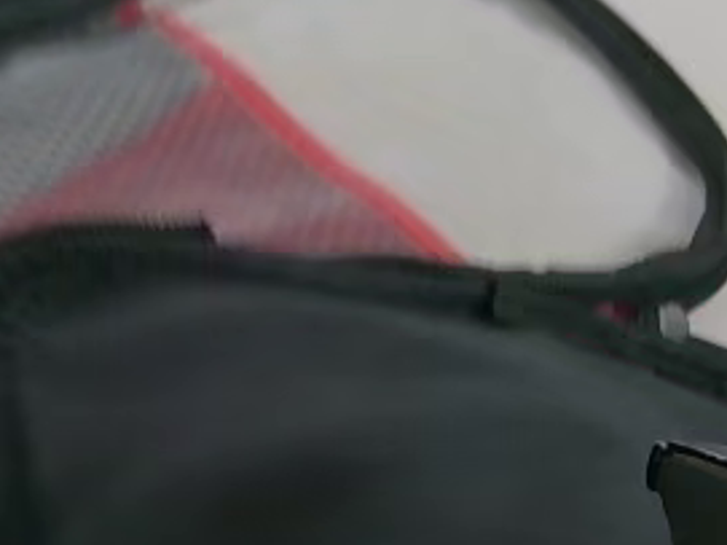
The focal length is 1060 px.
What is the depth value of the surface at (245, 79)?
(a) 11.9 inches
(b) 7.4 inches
a
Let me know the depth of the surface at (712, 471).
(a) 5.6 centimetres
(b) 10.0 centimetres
b
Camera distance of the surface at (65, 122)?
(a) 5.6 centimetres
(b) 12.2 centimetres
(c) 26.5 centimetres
c
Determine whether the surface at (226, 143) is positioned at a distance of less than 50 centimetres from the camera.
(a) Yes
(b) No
a
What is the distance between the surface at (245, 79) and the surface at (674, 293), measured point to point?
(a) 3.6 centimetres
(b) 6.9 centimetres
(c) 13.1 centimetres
c
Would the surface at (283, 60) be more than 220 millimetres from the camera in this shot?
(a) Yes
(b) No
a
